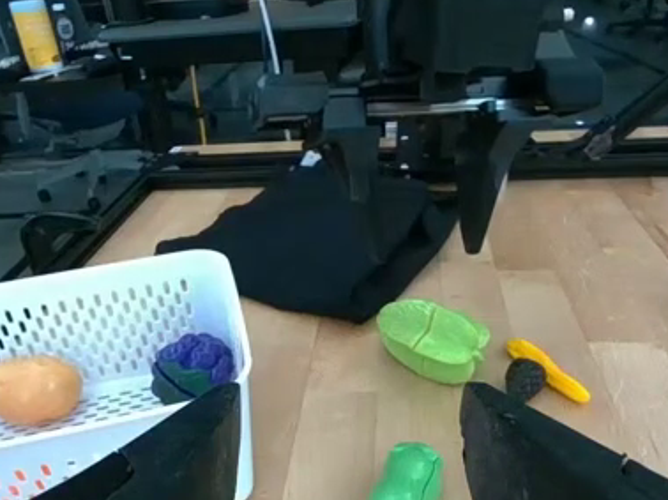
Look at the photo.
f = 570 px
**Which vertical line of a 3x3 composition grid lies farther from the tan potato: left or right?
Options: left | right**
right

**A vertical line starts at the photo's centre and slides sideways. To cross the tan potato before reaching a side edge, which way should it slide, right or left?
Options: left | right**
left

